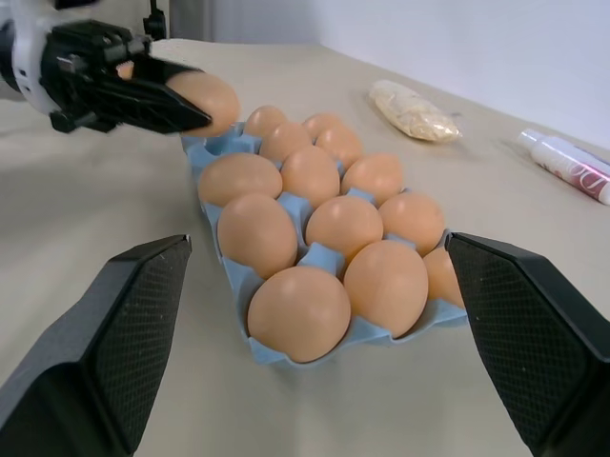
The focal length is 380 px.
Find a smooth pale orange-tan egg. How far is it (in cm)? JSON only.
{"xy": [299, 311], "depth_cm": 15.5}
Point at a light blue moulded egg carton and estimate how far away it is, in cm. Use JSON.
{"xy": [439, 313], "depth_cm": 17.4}
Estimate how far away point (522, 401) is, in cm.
7.0
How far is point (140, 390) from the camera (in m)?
0.07
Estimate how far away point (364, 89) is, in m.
0.60
